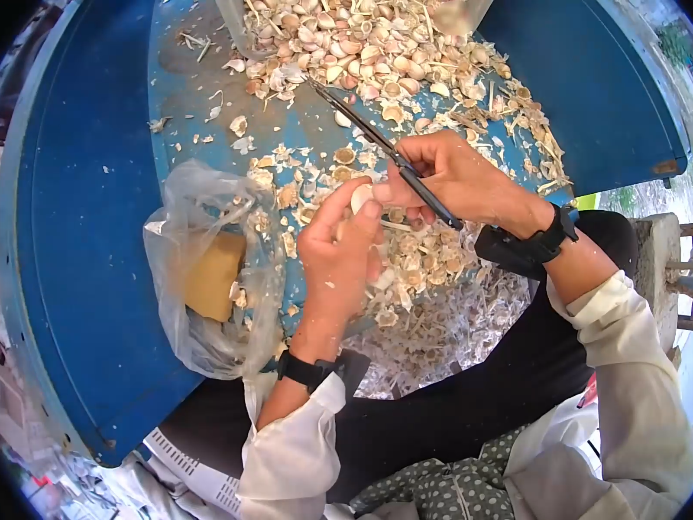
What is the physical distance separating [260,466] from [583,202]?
3.160ft

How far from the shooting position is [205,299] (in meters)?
0.267

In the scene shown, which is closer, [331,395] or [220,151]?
[331,395]

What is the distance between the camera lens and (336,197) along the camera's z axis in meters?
0.231

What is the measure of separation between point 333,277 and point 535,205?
0.180m

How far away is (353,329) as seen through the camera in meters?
0.310

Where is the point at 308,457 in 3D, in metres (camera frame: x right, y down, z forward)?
(-0.037, 0.180, 0.192)

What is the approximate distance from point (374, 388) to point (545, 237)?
0.545 m

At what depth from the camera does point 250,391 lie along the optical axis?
9.51 inches

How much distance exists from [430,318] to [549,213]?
0.381 m

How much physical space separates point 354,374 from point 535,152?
0.414m

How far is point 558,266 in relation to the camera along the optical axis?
192mm

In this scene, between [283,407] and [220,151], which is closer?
[283,407]

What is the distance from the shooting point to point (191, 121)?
307 millimetres

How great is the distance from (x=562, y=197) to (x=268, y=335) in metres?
0.472

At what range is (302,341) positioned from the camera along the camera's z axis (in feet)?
0.750

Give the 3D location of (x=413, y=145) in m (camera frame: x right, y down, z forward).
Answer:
(0.056, -0.097, 0.206)

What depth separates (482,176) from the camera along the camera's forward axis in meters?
0.178

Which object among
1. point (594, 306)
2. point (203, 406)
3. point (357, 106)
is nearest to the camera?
point (594, 306)

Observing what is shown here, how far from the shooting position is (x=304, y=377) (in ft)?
0.736

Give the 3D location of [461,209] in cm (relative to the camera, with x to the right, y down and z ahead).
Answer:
(8.5, -3.7, 18.3)

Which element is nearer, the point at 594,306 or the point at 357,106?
the point at 594,306

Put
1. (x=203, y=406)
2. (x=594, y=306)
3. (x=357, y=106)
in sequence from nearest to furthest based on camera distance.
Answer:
1. (x=594, y=306)
2. (x=203, y=406)
3. (x=357, y=106)
